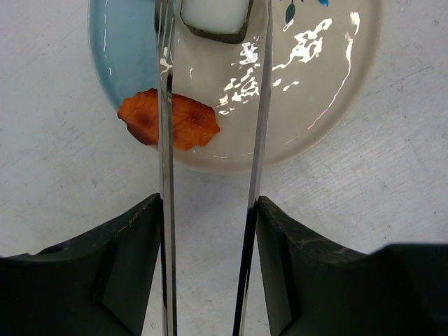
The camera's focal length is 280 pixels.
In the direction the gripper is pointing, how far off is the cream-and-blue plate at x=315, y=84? The cream-and-blue plate at x=315, y=84 is 3.7 in ahead.
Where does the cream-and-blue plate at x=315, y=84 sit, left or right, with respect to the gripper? Easy: right.
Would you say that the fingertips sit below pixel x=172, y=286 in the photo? No.
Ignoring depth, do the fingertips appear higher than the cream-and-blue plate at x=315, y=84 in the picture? No.
